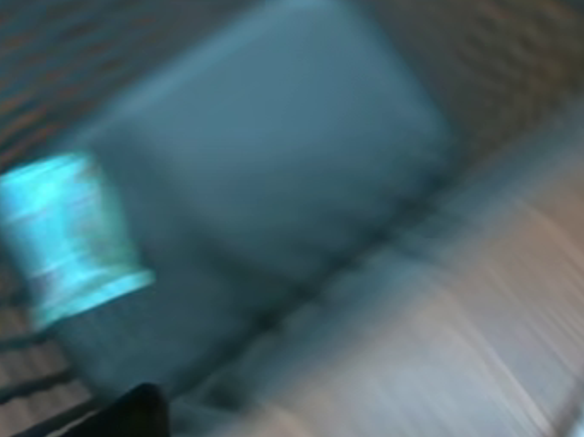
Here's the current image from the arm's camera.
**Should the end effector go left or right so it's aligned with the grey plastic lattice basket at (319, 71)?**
Pretty sure it's left.

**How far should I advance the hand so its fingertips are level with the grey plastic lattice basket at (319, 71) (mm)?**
The grey plastic lattice basket at (319, 71) is 419 millimetres ahead.

